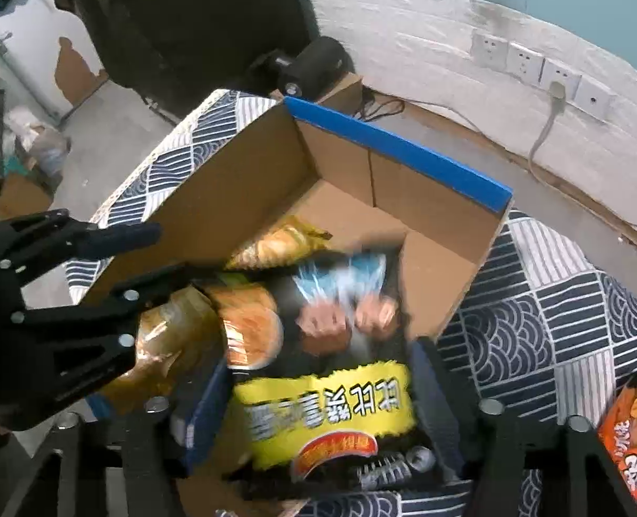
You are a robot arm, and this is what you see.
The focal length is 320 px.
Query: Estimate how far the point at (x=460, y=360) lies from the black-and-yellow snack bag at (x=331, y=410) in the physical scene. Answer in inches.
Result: 7.5 inches
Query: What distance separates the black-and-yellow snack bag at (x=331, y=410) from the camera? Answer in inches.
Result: 3.7 inches
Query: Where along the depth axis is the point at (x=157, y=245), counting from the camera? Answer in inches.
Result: 10.3 inches
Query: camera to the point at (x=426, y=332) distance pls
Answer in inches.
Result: 10.4 inches
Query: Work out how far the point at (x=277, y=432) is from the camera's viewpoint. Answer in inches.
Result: 3.6 inches
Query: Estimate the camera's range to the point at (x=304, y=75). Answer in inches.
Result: 30.7 inches
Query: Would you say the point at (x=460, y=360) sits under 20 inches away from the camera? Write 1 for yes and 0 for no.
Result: 1
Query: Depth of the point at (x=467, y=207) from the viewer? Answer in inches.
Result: 8.9 inches
